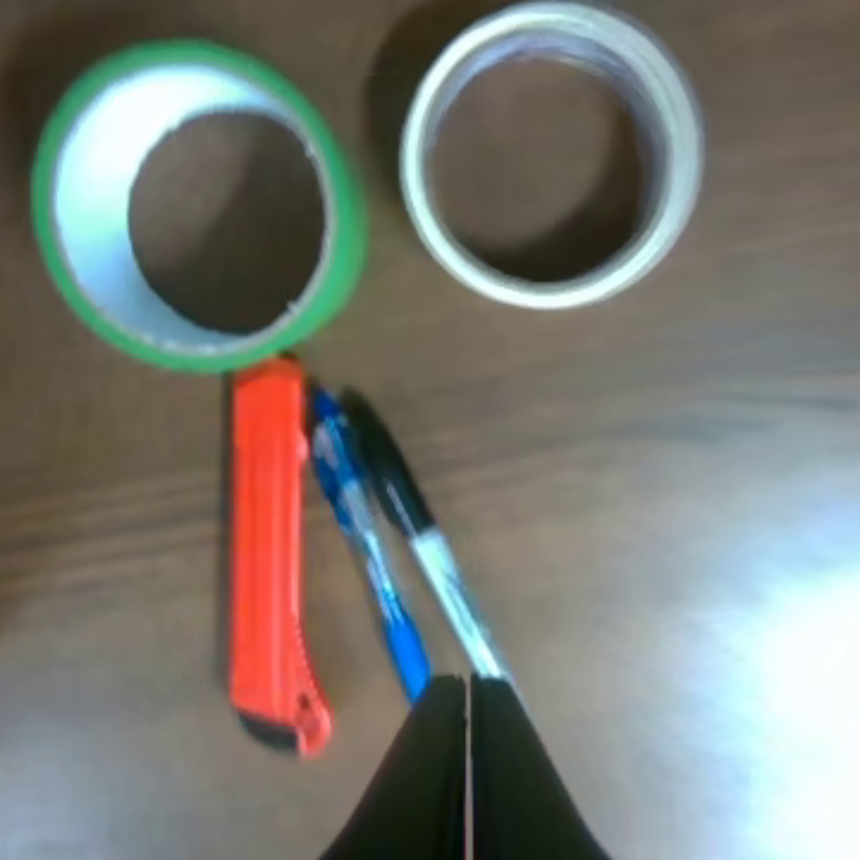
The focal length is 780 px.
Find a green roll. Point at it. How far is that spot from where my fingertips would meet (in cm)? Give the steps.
Where the fingertips would meet: at (469, 712), depth: about 9.5 cm
Green roll: at (173, 82), depth: about 22.3 cm
Forward = object depth - fingertip depth = 22.3 - 9.5 = 12.8 cm
Right of the fingertips: about -8.6 cm
Down from the fingertips: about -13.5 cm
Distance = sqrt(forward^2 + right^2 + down^2) = sqrt(12.8^2 + (-8.6)^2 + (-13.5)^2) = 20.5 cm
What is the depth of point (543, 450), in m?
0.288
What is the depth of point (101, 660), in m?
0.299
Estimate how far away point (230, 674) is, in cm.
28.6
